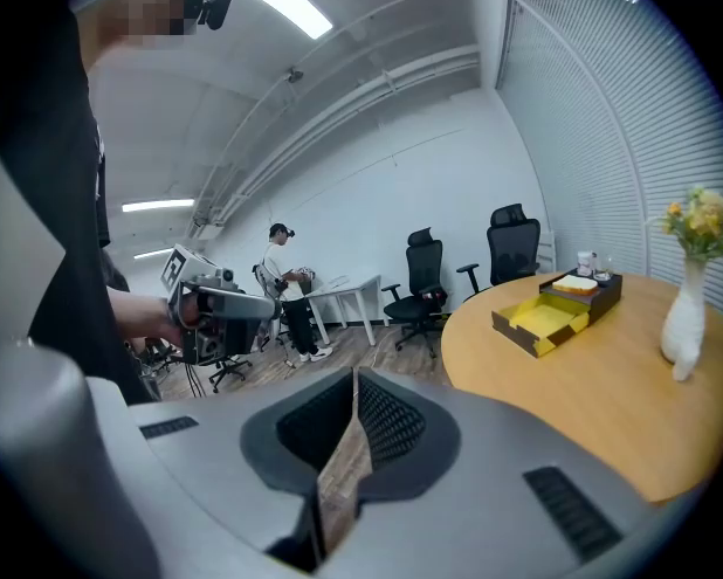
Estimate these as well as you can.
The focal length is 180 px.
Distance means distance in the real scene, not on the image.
the spot at pixel (407, 370) to the spot at pixel (447, 271) dist:
120 centimetres
the spot at pixel (480, 263) depth value:
175 centimetres
the spot at pixel (422, 316) depth (from camera):
149 centimetres
farthest of the spot at pixel (447, 271) and the spot at pixel (208, 250):
the spot at pixel (208, 250)
the spot at pixel (328, 122) depth estimate:
160 centimetres
depth reading for the spot at pixel (407, 370):
146 centimetres
the spot at pixel (370, 190) depth value:
208 centimetres
Distance (the spot at pixel (480, 263), the spot at pixel (328, 122)):
244 centimetres
